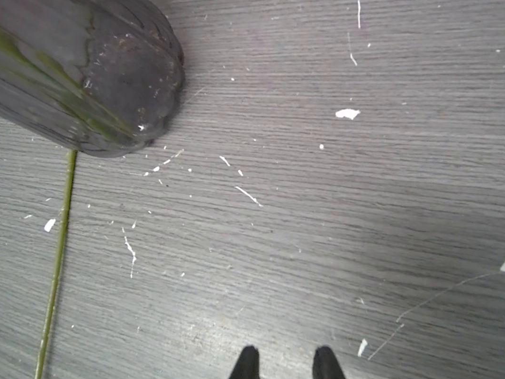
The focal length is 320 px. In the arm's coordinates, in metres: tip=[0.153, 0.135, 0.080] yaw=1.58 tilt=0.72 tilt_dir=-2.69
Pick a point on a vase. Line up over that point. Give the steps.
Vase: pixel (0, 30)
Spot straight below the gripper: (338, 307)
Error right in the image ≈ -0.134 m
Error up in the image ≈ 0.123 m
Image right, in the arm's axes = (cos(yaw), sin(yaw)) = (cos(1.58), sin(1.58)) = (-0.009, 1.000)
Image up, in the arm's axes = (-sin(yaw), cos(yaw)) = (-1.000, -0.009)
Move = error right × image right + error up × image up = -0.134 × (-0.009, 1.000) + 0.123 × (-1.000, -0.009) = (-0.122, -0.135) m
Goal = tip + move = (0.153, 0.135) + (-0.122, -0.135) = (0.031, 0.000) m
Length of the move = √((-0.122)² + (-0.135)²) = 0.182 m
Already lined up (within 0.02 m)? 0.182 ≥ 0.02, so no
